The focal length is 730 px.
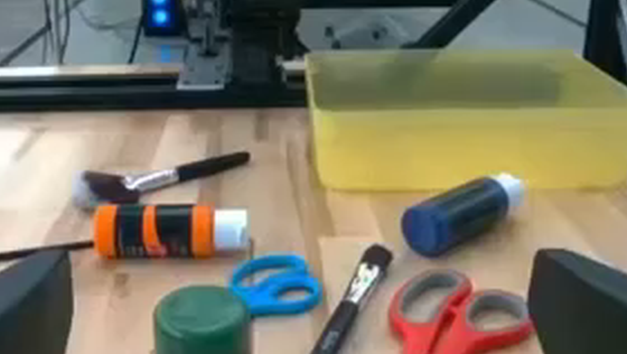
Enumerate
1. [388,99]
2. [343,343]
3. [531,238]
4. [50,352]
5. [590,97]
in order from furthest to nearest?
[388,99]
[590,97]
[531,238]
[343,343]
[50,352]

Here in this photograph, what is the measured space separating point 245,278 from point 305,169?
17.6cm

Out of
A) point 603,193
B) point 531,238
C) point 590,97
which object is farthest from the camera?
point 590,97

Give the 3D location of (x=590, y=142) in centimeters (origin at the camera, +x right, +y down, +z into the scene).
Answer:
(20.5, -2.7, 56.6)

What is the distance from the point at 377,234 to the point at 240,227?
10.0 cm

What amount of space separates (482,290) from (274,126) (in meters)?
0.316

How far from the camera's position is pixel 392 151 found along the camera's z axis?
0.562m

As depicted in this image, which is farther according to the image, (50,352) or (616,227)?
(616,227)

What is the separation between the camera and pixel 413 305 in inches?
17.09

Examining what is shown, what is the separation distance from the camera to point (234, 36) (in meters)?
0.739

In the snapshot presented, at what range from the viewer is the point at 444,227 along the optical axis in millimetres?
473

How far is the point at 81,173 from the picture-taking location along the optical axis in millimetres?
596

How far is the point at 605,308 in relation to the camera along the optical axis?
93 mm

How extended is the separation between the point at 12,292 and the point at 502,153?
0.514 m

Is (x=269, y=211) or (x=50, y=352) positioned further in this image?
(x=269, y=211)

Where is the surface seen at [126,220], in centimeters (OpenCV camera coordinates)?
(-12.3, 2.8, 46.6)

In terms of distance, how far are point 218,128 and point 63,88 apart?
0.637 ft

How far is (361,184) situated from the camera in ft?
1.885

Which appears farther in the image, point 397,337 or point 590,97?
point 590,97

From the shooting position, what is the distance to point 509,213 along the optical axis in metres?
0.521

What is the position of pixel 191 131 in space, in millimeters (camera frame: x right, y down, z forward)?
(-119, -44, 693)

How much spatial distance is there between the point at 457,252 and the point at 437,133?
0.345 ft

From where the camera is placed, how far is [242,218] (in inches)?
18.61
